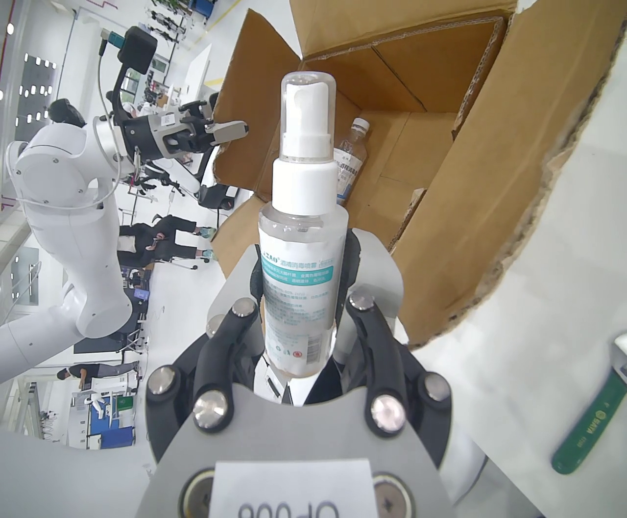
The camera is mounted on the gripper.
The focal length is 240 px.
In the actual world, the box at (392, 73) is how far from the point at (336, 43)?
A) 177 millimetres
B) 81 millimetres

B

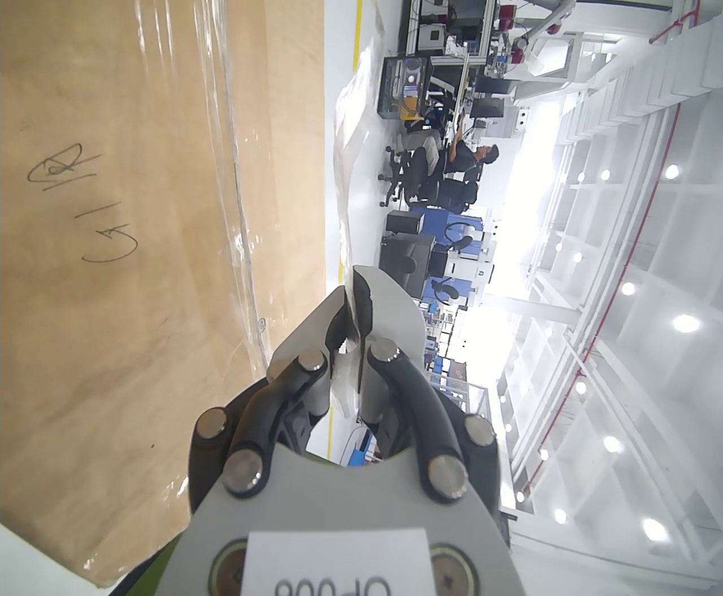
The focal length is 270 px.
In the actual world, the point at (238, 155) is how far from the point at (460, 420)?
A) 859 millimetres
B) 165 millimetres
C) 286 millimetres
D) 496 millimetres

B

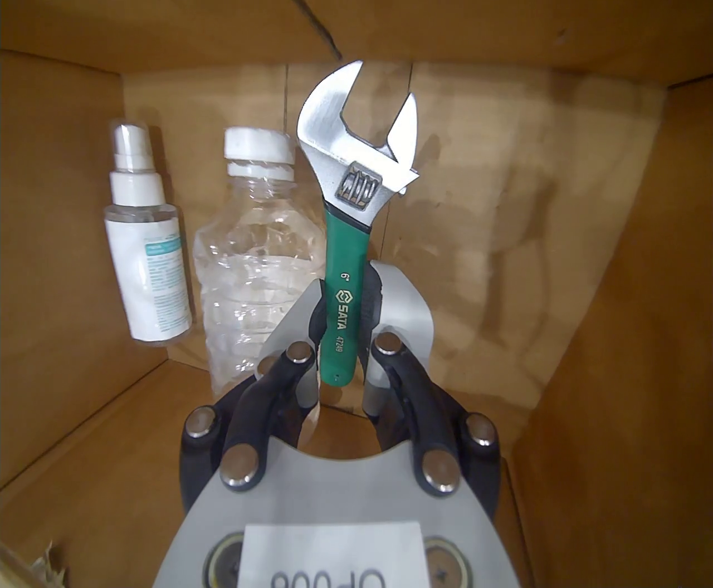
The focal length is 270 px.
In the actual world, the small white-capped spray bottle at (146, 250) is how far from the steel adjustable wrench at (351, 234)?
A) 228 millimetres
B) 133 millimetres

B

